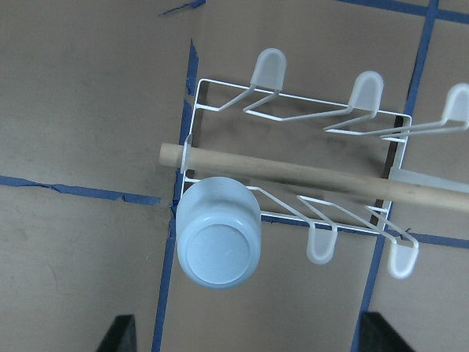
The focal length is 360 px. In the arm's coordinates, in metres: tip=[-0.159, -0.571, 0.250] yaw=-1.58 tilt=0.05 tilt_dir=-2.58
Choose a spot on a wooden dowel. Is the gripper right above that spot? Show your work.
Wooden dowel: pixel (222, 163)
Where the gripper would land: (233, 259)
Offset right in the image: about -0.007 m
Offset up in the image: about 0.066 m
Image right, in the arm's axes = (cos(yaw), sin(yaw)) = (cos(-1.58), sin(-1.58)) = (-0.009, -1.000)
Image up, in the arm's axes = (-sin(yaw), cos(yaw)) = (1.000, -0.009)
Move = offset right * image right + offset up * image up = -0.007 * (-0.009, -1.000) + 0.066 * (1.000, -0.009) = (0.066, 0.006) m
Target = tip + move = (-0.159, -0.571) + (0.066, 0.006) = (-0.093, -0.565) m
Distance to move = sqrt(0.066^2 + 0.006^2) = 0.066 m
Lined up (within 0.02 m)? 0.066 >= 0.02, so no
